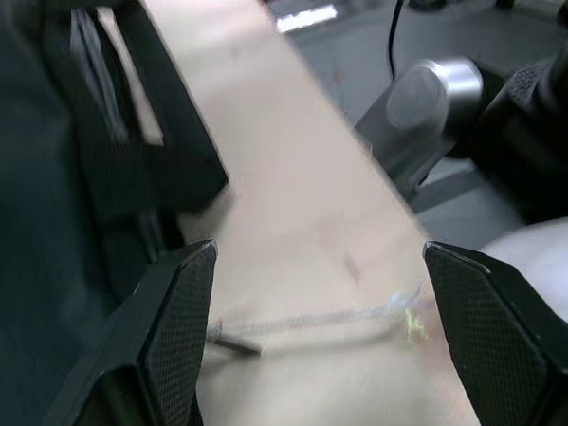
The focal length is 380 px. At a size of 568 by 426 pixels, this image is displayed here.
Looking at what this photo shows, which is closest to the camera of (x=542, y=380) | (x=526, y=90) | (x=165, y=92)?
(x=542, y=380)

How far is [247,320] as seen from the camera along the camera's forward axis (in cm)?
12.3

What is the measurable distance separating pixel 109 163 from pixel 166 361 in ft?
0.294

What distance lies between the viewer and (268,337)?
11.9 cm

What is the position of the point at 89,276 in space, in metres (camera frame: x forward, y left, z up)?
(0.107, 0.056, -0.018)

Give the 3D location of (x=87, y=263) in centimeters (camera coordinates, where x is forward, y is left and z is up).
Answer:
(10.9, 5.8, -1.5)

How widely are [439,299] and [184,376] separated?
0.065m

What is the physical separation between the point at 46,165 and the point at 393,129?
1.052ft

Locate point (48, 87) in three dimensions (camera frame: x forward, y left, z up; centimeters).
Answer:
(15.0, 9.6, 5.1)

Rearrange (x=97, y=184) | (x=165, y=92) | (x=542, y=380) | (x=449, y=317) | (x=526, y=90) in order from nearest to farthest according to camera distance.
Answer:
(x=542, y=380) → (x=449, y=317) → (x=97, y=184) → (x=165, y=92) → (x=526, y=90)

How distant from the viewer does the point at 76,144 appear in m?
0.137

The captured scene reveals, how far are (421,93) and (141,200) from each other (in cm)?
30.2

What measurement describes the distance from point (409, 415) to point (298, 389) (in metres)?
0.032

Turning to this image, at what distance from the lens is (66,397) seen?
0.055 metres

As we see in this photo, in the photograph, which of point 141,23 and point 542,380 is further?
point 141,23

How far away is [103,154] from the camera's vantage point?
5.26 inches

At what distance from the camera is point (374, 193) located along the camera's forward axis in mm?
147

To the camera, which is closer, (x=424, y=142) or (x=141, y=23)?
(x=141, y=23)

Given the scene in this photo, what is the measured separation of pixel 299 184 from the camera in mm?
154

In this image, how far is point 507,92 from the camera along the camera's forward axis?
0.285 metres

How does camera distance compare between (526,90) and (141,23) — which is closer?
(141,23)

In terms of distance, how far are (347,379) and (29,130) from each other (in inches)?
5.44

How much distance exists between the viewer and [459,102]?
0.330m
